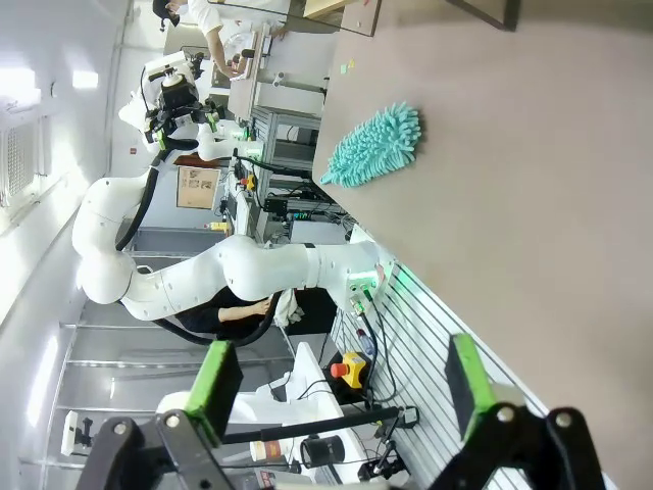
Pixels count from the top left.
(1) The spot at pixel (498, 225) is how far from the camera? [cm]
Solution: 43.0 cm
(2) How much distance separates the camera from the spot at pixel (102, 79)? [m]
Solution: 3.591 m
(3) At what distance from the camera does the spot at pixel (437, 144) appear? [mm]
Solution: 538 mm
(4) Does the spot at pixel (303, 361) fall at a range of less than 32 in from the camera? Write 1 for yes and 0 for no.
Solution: 0
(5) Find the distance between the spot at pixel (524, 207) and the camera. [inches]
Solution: 15.3 in
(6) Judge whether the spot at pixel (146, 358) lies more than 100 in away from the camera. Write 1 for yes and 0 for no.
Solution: 1
